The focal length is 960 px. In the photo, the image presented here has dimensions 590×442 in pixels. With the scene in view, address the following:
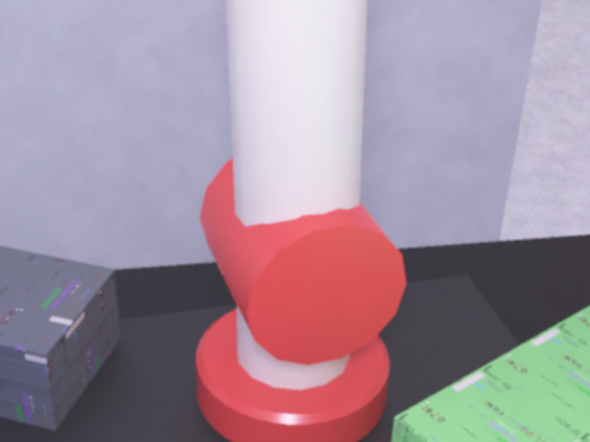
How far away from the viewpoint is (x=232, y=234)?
21.34 inches

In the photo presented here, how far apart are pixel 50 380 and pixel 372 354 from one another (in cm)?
19.9

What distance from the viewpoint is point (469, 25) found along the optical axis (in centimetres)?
100.8

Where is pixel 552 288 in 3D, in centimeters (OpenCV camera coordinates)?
(19.8, 5.2, 74.4)

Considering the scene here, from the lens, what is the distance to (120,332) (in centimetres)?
67.6

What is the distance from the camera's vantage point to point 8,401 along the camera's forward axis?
1.932ft

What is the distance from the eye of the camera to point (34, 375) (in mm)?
570

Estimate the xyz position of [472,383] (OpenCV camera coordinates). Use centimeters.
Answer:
(9.3, 8.5, 50.7)

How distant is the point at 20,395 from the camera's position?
1.912 ft

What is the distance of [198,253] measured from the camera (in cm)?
109.5

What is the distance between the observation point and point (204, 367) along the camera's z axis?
0.59 metres

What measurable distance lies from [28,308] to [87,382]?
66 millimetres

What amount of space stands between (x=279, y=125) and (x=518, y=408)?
0.19 metres

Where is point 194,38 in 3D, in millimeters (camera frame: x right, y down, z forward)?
(-101, -183, 959)

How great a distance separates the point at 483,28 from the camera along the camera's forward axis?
1013 millimetres
